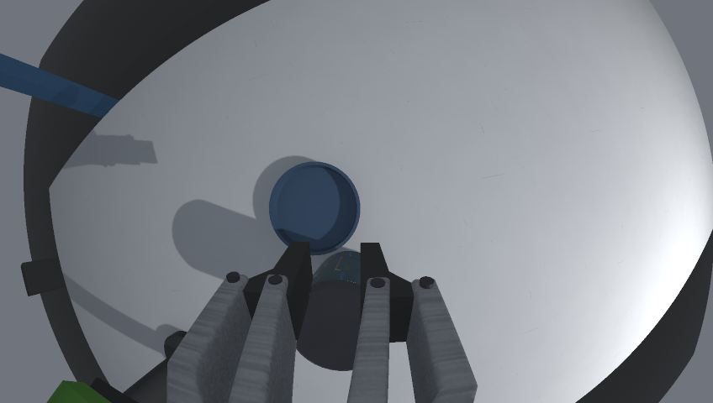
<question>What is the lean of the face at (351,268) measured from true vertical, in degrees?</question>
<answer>0</answer>
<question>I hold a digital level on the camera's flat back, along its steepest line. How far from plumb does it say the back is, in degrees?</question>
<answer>87</answer>
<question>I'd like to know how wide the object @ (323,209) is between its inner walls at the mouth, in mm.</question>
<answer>88</answer>
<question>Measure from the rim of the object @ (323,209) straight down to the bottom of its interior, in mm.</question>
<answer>12</answer>
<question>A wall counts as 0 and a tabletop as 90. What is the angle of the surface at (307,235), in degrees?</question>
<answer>90</answer>
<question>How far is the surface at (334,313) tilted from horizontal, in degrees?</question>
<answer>0</answer>
